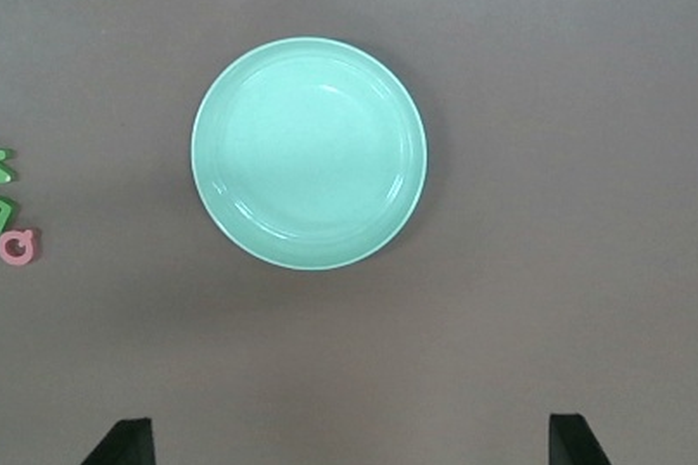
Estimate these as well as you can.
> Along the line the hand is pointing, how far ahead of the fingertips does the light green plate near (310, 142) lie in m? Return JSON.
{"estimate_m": 0.43}
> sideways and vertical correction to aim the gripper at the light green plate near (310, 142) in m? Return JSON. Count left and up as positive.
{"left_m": 0.06, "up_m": 0.05}
